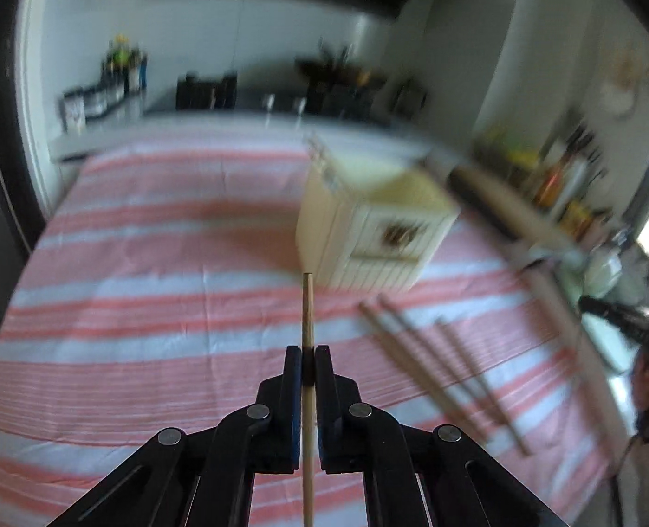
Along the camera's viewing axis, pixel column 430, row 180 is 72.6 cm out.
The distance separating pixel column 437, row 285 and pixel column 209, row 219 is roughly 35.3 cm.
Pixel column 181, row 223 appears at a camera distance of 37.3 cm.
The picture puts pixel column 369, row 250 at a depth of 31.2 cm.
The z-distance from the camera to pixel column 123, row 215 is 35.7 cm.
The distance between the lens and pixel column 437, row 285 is 41.1 cm.
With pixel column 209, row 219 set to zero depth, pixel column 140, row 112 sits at 18.4 cm.
